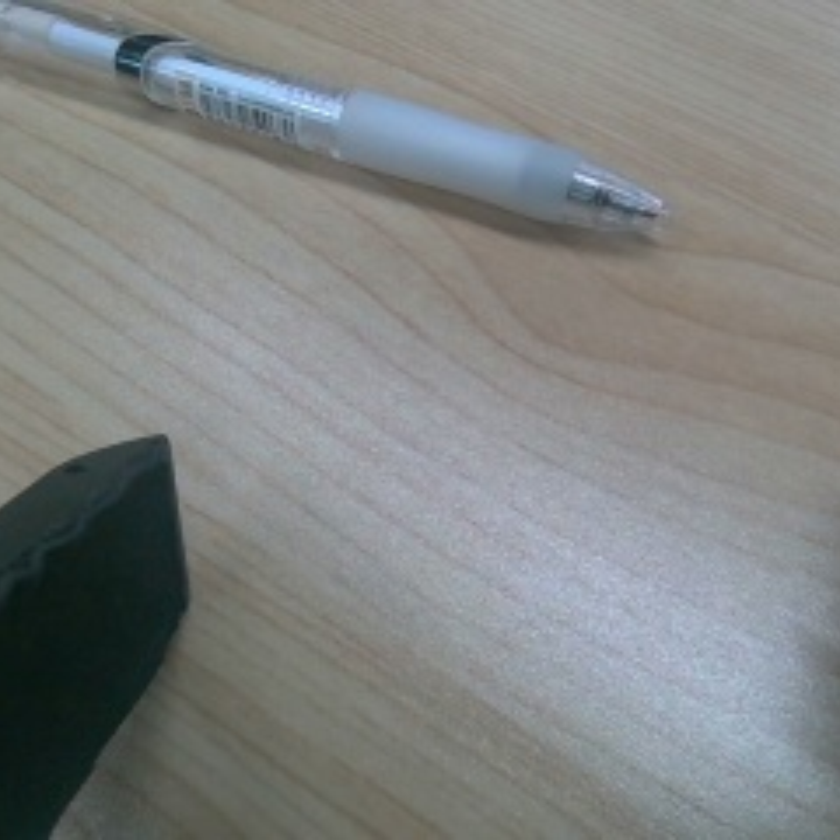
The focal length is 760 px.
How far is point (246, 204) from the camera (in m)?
0.127
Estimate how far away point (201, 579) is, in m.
0.099
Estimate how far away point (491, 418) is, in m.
0.109
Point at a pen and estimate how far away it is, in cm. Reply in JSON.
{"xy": [376, 131], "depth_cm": 12.2}
